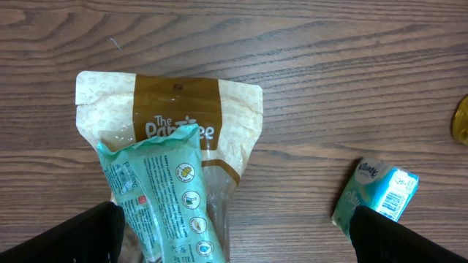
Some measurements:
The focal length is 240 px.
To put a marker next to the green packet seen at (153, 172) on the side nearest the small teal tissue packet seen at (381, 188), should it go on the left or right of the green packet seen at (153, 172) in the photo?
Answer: Right
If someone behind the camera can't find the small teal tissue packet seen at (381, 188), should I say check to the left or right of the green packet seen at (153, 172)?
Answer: Right
